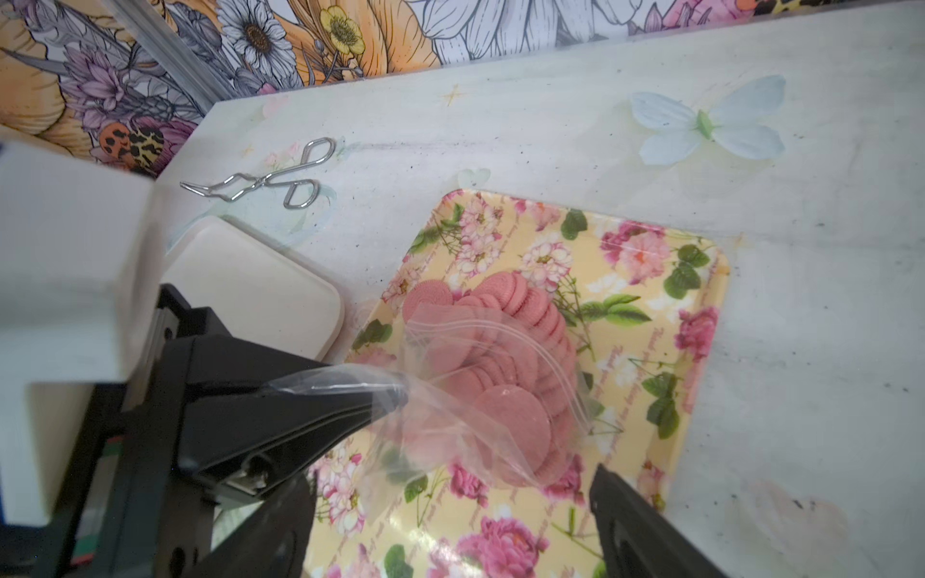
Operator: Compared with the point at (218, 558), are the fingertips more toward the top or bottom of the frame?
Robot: Top
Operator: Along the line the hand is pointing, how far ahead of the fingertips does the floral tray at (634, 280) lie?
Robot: Approx. 14.0 centimeters
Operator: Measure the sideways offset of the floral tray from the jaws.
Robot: 12.0 centimeters to the right
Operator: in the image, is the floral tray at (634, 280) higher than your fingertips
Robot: Yes
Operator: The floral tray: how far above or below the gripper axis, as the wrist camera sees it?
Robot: 0.3 centimeters up
